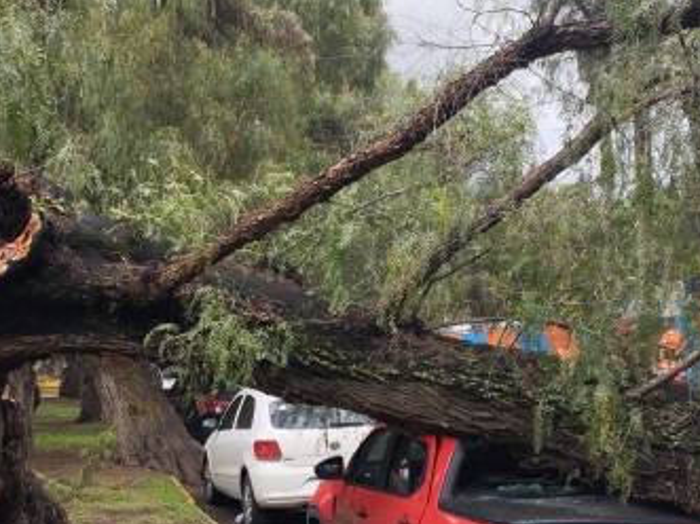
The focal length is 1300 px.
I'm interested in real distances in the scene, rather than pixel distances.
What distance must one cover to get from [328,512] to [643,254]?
354 centimetres

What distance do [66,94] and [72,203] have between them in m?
0.80

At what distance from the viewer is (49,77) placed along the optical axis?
221 inches

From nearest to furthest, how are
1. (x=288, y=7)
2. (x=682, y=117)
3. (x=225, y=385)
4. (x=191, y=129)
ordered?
(x=682, y=117) → (x=225, y=385) → (x=191, y=129) → (x=288, y=7)

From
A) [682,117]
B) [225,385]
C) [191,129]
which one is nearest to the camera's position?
[682,117]

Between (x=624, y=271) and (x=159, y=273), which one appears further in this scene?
(x=159, y=273)

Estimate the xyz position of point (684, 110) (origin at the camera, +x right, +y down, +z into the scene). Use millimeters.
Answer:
(1483, -668, 5850)

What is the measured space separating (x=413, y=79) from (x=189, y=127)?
8.73m

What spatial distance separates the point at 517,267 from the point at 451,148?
0.73 metres

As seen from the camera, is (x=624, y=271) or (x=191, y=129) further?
(x=191, y=129)

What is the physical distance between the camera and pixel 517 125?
6698 mm

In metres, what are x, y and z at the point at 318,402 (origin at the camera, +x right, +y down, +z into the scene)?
(-0.19, 0.82, 7.54)

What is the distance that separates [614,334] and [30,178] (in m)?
3.36

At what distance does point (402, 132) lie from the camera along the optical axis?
21.4 feet

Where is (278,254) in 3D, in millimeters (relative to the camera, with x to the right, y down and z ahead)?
(-412, -41, 7429)

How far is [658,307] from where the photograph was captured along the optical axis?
6159 millimetres

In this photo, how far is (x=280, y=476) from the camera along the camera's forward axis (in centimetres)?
1262

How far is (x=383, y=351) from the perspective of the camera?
729cm

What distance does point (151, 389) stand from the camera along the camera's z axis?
16.8m

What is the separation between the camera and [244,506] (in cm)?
1313

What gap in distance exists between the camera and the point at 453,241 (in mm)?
6715

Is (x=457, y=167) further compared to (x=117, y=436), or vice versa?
(x=117, y=436)

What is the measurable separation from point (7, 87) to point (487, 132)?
2.62m
